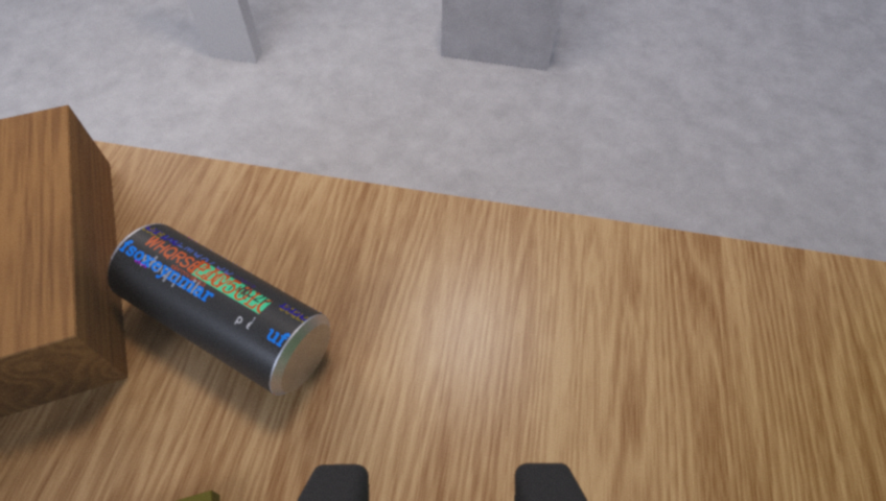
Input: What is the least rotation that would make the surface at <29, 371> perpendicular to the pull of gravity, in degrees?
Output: 90
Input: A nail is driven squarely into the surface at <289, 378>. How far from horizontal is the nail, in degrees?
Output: 0
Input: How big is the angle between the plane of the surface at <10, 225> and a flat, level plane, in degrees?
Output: 0
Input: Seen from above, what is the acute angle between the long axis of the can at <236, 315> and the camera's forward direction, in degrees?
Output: 62
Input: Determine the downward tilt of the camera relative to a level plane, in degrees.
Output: 57
